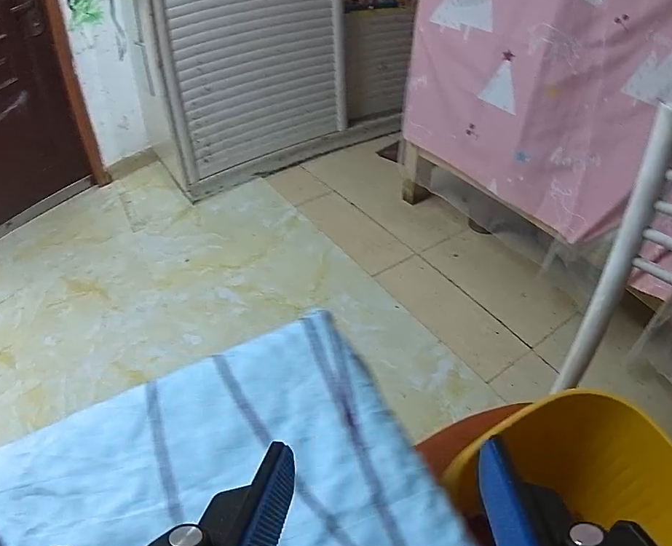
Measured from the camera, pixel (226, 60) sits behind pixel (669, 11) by 0.84 meters.
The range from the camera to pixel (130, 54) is 1.67 meters.
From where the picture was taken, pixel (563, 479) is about 0.40 meters away.
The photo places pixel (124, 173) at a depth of 2.12 meters.
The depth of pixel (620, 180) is 0.95 meters.
